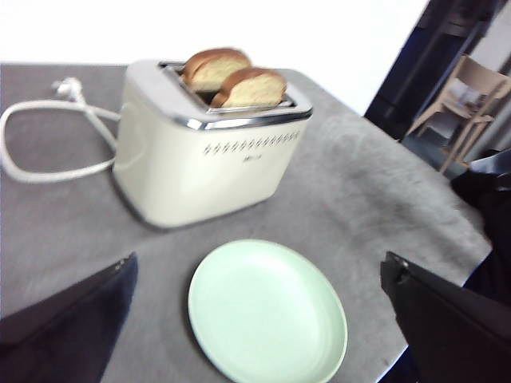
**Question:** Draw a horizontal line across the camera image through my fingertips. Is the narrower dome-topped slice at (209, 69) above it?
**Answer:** Yes

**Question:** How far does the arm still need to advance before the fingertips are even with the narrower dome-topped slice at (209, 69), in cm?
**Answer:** 35.9 cm

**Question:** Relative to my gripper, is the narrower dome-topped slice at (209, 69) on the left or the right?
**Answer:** Left

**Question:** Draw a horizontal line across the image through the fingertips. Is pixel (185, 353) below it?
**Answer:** Yes

